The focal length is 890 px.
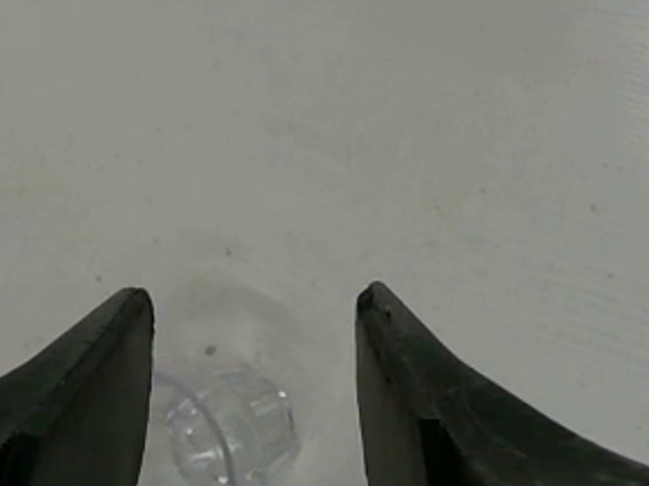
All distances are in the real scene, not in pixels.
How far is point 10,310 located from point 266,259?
148 millimetres

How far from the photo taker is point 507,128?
37.1cm

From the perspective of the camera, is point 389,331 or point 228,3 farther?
point 228,3

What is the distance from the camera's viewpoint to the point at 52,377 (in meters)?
0.10

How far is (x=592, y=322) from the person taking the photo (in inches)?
14.25

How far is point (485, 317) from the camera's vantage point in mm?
376

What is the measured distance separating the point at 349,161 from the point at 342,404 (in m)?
0.11

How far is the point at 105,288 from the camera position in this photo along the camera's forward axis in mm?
437

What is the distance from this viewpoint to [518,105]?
1.213ft

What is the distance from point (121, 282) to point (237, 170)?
0.271 ft

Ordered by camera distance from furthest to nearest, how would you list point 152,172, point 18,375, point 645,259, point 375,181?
point 152,172
point 375,181
point 645,259
point 18,375

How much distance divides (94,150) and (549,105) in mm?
221

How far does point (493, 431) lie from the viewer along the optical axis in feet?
0.28

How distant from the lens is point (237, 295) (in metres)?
0.41

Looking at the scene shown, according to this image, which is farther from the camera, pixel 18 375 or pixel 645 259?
pixel 645 259

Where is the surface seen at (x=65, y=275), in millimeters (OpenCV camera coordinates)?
(-132, 16, 444)

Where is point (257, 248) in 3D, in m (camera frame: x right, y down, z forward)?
(-0.031, 0.002, 0.409)
